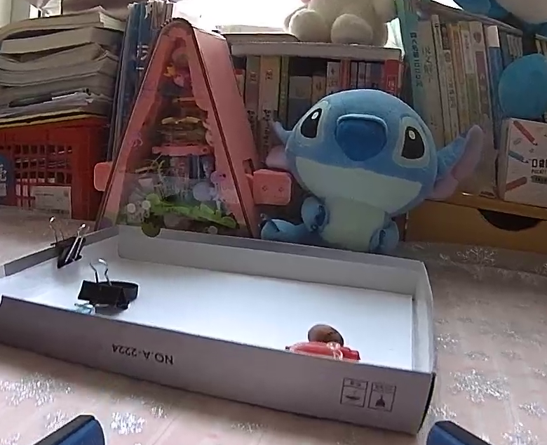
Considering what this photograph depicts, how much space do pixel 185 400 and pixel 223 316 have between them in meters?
0.12

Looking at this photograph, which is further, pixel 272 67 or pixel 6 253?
pixel 272 67

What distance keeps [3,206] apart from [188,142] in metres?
0.33

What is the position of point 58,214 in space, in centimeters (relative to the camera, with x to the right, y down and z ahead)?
(-28.8, -1.7, 66.4)

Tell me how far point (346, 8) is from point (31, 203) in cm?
49.7

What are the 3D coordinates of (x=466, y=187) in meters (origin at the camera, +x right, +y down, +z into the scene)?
(0.221, -0.044, 0.573)

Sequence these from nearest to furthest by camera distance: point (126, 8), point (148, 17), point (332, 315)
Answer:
point (332, 315) → point (148, 17) → point (126, 8)

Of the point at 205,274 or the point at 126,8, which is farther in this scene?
the point at 126,8

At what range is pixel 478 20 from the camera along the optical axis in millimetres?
595

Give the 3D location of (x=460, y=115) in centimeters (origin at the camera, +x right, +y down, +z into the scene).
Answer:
(23.2, -13.9, 61.9)

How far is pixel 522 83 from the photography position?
0.55m

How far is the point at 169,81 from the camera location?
0.52m

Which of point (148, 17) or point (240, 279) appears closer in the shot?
point (240, 279)

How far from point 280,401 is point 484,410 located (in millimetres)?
121

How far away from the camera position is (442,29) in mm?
608

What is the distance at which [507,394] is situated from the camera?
11.33 inches

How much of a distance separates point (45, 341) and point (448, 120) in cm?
52.7

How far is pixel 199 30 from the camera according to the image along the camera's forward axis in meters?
0.51

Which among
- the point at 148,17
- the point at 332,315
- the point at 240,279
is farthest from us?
the point at 148,17

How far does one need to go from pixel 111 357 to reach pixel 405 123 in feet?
1.13

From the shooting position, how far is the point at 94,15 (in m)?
0.60

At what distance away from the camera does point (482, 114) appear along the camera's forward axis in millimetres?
609

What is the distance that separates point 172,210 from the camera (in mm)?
539
